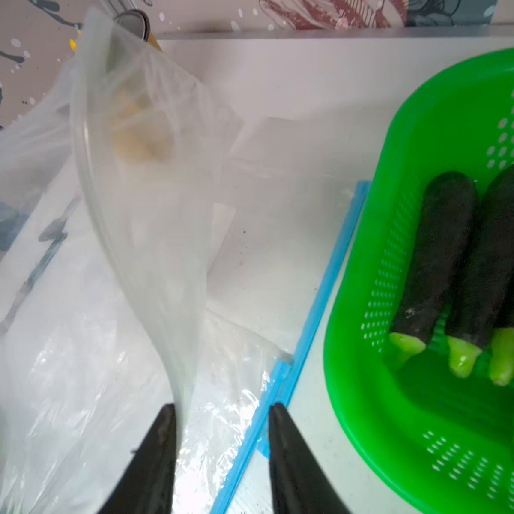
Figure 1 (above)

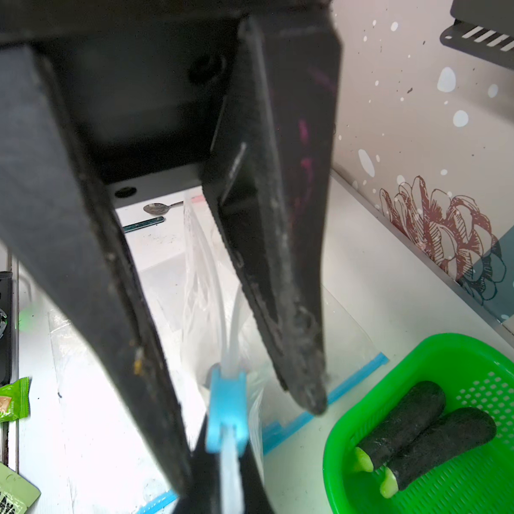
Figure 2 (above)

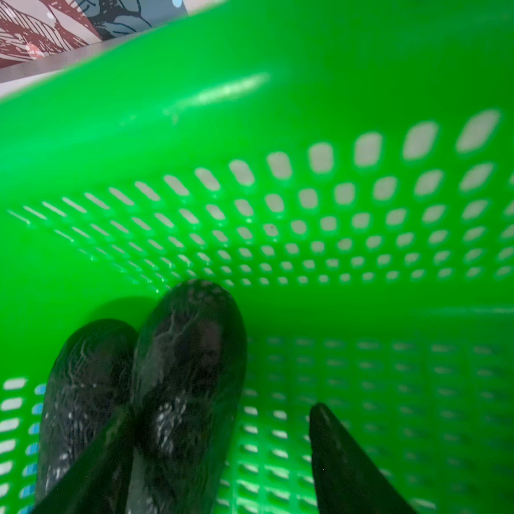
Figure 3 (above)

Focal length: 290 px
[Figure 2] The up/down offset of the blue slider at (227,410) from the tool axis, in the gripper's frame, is 1.8cm up.
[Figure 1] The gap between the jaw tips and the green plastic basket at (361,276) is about 13.6cm.
